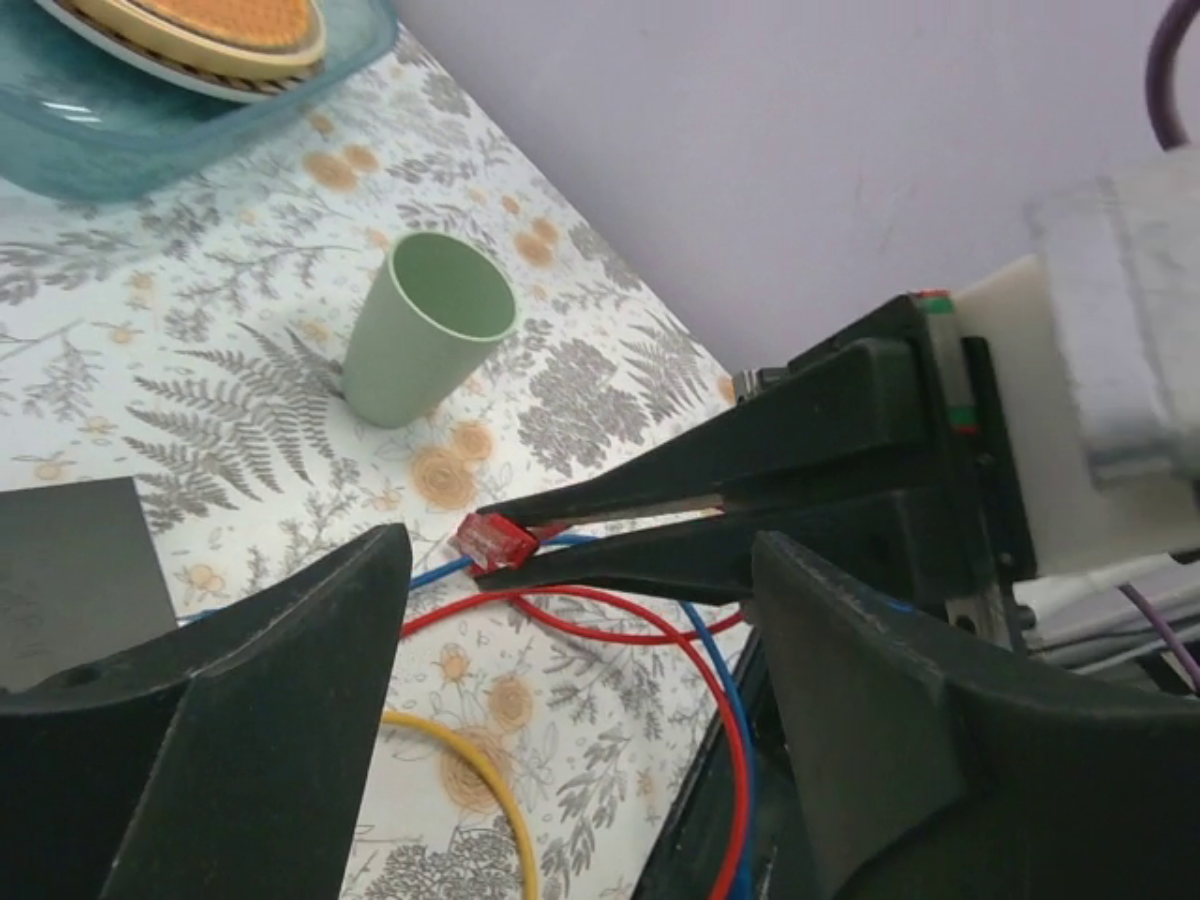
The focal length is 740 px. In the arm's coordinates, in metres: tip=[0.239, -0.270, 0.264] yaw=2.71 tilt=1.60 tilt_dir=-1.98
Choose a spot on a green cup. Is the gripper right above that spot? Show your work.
Green cup: pixel (426, 327)
Where the gripper would land: (233, 824)
Error right in the picture ≈ -0.001 m
Error up in the picture ≈ 0.209 m
Picture right, in the arm's axes = (cos(yaw), sin(yaw)) = (cos(2.71), sin(2.71)) = (-0.908, 0.418)
Picture up, in the arm's axes = (-sin(yaw), cos(yaw)) = (-0.418, -0.908)
Move = error right * picture right + error up * picture up = -0.001 * (-0.908, 0.418) + 0.209 * (-0.418, -0.908) = (-0.086, -0.190) m
New position = tip + move = (0.239, -0.270) + (-0.086, -0.190) = (0.153, -0.460) m
Length of the move = sqrt((-0.086)^2 + (-0.190)^2) = 0.209 m
Lined up (within 0.02 m)? 0.209 >= 0.02, so no
